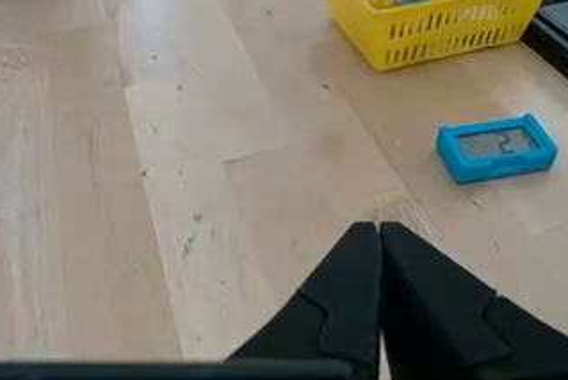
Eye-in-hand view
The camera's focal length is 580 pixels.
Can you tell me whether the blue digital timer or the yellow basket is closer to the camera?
blue digital timer
